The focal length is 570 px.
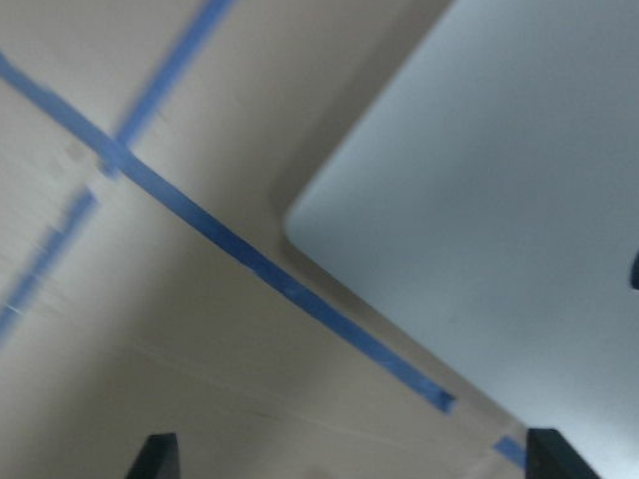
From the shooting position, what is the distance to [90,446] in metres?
0.293

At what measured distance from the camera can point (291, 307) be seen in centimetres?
28.6

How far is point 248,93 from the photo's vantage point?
26.7cm

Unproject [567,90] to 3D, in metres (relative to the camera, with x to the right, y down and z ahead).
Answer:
(0.115, -0.069, 0.267)

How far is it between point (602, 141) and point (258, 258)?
0.566 ft

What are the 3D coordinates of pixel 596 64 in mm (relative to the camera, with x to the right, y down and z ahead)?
(128, -81, 266)

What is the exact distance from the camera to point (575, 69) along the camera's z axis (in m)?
0.266

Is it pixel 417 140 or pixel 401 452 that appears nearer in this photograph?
pixel 417 140

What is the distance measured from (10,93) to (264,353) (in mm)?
173

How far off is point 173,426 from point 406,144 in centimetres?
18.5

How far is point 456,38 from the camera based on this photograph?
10.30 inches

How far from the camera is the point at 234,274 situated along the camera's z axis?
28.1 centimetres

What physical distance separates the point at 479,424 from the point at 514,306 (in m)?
0.068

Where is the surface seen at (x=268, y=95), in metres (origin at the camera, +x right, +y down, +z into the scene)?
(-0.024, -0.068, 0.267)

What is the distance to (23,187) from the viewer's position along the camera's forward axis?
26.9 centimetres

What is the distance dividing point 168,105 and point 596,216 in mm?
211

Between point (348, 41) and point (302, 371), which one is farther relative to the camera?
point (302, 371)

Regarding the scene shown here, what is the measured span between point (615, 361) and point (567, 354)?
2.5 cm

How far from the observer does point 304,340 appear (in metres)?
0.289

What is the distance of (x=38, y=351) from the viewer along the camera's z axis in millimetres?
283

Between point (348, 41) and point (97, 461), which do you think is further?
point (97, 461)
